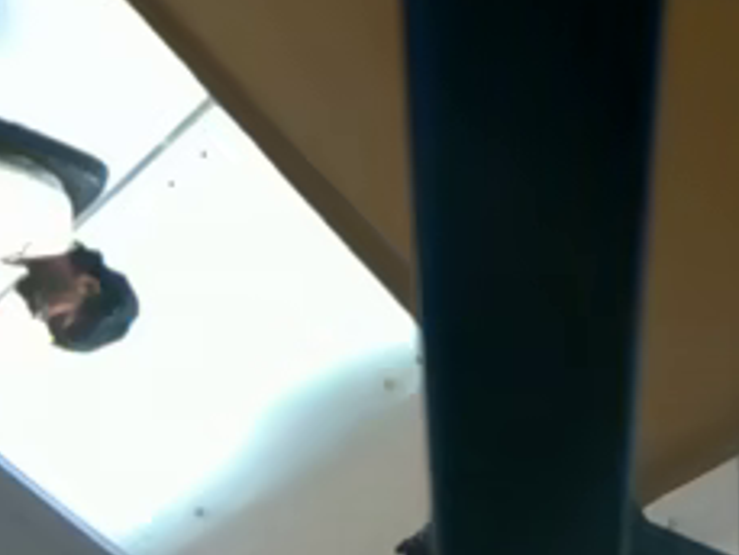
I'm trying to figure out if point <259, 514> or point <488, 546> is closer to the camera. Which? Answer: point <488, 546>
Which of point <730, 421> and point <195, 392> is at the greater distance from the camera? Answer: point <195, 392>
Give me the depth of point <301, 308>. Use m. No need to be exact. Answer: 2.9
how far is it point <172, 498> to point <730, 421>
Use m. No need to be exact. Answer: 2.5
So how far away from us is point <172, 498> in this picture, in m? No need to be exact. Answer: 3.3
